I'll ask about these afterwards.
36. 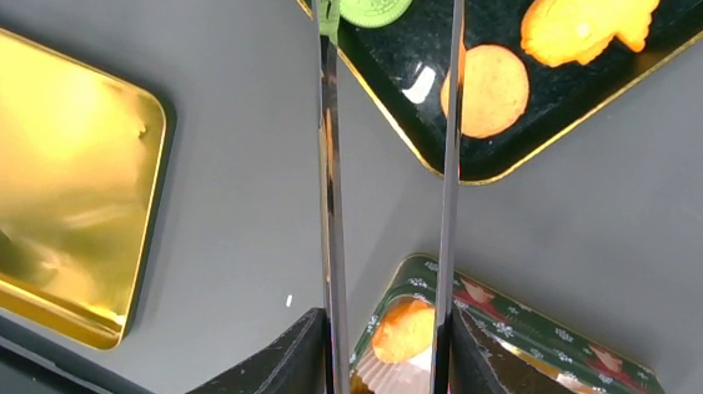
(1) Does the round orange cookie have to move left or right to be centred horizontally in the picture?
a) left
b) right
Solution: a) left
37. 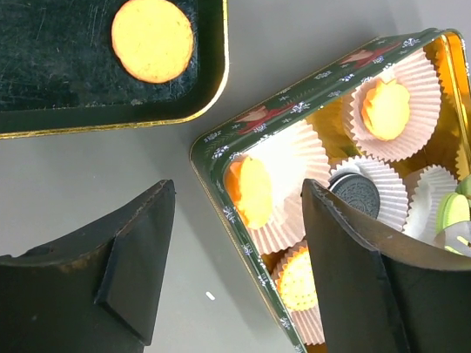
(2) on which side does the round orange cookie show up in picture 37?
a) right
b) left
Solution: b) left
